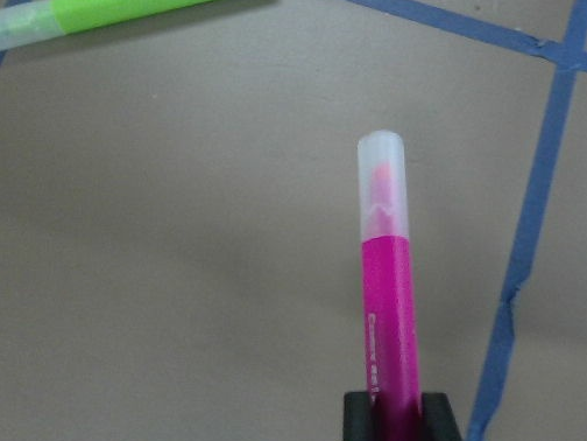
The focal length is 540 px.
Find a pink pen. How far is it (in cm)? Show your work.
Location: (388, 277)
Edge pixels: (365, 324), (415, 321)
Span in the image = √((415 − 365)² + (324 − 321)²) = 50 px
Real span ≈ 1.5 cm
Distance = focal length × real span ÷ span in the image = 540 × 1.5 ÷ 50 = 16.2 cm
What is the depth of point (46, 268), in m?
0.216
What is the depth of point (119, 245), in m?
0.219
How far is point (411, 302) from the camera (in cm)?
16.3
